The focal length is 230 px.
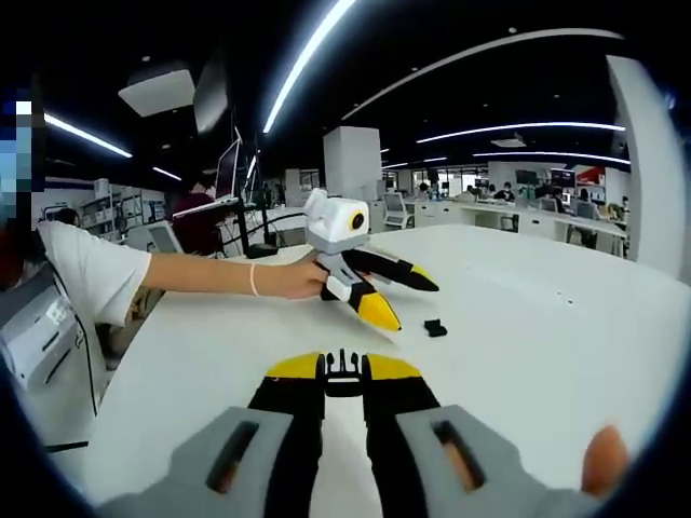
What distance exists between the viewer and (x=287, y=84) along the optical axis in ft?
7.852

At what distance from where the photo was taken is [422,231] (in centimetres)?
84.4

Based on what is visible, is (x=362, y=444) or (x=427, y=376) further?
(x=427, y=376)

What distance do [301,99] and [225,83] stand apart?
3.516m

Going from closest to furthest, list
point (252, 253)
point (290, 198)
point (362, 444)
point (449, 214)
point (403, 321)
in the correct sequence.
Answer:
point (362, 444) < point (403, 321) < point (252, 253) < point (449, 214) < point (290, 198)

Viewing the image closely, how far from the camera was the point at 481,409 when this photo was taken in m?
0.119

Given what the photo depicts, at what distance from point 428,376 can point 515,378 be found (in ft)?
0.277

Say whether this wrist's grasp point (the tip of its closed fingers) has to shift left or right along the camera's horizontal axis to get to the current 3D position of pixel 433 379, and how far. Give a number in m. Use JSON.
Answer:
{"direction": "right", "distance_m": 0.065}

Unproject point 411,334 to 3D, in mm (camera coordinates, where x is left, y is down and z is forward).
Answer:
(-74, 85, 234)

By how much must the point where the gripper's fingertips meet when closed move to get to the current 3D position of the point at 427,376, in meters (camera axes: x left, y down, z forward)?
(-0.060, 0.048, 0.041)

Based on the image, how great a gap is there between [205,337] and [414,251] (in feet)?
1.624

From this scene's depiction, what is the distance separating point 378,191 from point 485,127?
299.2 centimetres

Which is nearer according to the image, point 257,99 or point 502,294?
point 502,294

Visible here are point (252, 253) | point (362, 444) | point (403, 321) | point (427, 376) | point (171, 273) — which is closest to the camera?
point (362, 444)

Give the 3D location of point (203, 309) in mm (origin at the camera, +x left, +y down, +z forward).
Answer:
(232, 86, 317)

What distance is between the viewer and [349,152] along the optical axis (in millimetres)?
4697

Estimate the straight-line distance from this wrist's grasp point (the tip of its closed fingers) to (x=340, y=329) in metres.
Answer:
0.134

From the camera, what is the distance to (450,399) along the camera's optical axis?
5.43 inches

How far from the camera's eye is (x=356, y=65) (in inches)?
89.30

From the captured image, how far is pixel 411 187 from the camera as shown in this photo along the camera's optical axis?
5.454 metres

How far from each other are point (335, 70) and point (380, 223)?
267.0 cm

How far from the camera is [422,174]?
525.8cm

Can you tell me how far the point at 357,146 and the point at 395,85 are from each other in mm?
2026

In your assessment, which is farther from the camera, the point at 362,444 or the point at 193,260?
the point at 193,260

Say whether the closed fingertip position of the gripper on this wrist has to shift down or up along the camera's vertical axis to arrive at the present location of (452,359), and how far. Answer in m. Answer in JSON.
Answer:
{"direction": "down", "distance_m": 0.042}

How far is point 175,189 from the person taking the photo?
4.907 meters

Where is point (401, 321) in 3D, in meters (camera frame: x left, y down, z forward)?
(-0.068, 0.077, 0.263)
